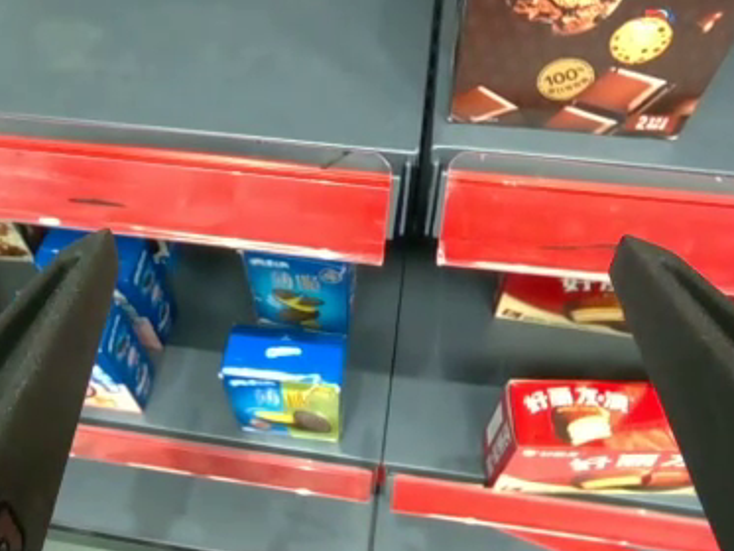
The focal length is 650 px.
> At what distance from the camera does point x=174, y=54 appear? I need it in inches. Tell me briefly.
From the viewpoint of this photo, point x=174, y=54 is 12.0 inches away.
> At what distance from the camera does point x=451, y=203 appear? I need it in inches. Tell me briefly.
From the viewpoint of this photo, point x=451, y=203 is 10.4 inches away.
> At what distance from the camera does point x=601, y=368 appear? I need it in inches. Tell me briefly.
From the viewpoint of this photo, point x=601, y=368 is 25.8 inches away.
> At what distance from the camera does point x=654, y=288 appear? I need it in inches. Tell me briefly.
From the viewpoint of this photo, point x=654, y=288 is 4.4 inches away.
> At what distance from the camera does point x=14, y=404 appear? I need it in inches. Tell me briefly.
From the viewpoint of this photo, point x=14, y=404 is 3.0 inches away.
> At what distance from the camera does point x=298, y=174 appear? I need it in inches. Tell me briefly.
From the viewpoint of this photo, point x=298, y=174 is 10.9 inches away.
